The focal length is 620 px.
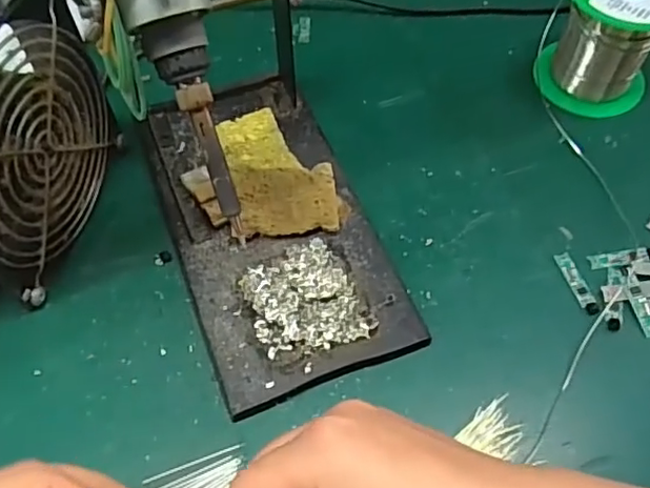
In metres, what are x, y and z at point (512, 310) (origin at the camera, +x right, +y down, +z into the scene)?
(0.095, 0.034, 0.314)

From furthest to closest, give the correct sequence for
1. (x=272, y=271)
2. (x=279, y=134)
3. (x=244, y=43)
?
1. (x=244, y=43)
2. (x=279, y=134)
3. (x=272, y=271)

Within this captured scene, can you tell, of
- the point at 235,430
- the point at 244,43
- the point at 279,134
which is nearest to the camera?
the point at 235,430

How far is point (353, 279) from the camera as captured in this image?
0.313 meters

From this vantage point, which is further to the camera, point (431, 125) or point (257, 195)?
point (431, 125)

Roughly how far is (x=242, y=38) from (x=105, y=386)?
0.242m

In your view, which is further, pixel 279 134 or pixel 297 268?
pixel 279 134

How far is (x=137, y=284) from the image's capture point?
32.3cm

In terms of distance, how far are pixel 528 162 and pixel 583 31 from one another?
8.1 centimetres

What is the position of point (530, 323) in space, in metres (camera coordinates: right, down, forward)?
(0.103, 0.040, 0.309)

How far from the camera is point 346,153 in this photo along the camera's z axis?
36.3 centimetres

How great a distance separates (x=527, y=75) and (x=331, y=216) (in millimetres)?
168

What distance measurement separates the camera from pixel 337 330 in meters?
0.299

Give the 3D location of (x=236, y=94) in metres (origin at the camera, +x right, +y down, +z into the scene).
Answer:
(-0.054, -0.091, 0.376)

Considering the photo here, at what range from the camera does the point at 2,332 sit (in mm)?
307

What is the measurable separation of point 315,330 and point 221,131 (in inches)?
5.08

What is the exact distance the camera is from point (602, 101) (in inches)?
15.13

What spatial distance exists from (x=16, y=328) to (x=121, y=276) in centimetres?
5.6

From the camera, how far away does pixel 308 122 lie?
0.363 metres

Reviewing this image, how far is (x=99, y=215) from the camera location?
0.340 meters

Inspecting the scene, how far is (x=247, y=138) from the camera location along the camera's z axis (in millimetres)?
350

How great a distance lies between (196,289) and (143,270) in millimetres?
37

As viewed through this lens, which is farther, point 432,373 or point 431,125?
point 431,125
